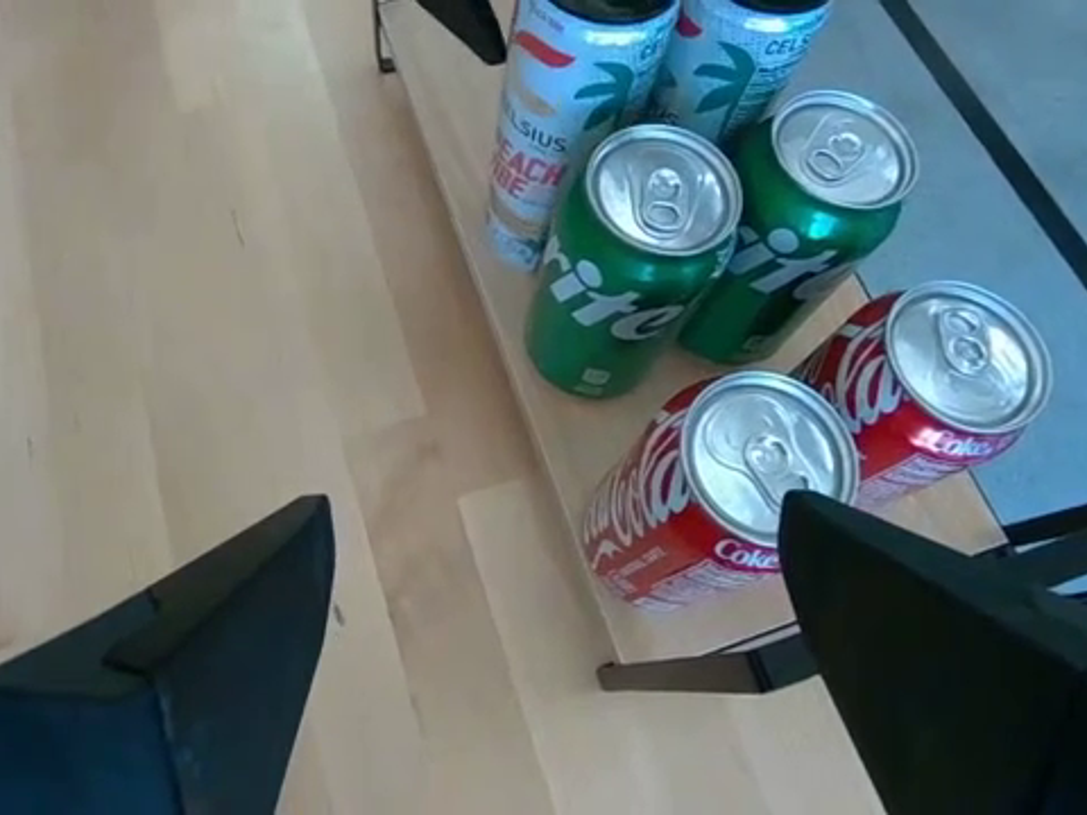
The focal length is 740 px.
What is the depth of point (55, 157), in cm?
43.7
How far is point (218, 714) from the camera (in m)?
0.070
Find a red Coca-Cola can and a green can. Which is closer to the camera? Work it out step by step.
Red Coca-Cola can: at (743, 440), depth ≈ 22.1 cm
Green can: at (644, 234), depth ≈ 24.7 cm
Compare the depths: 22.1 < 24.7
Answer: red Coca-Cola can
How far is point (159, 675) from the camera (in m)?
0.061
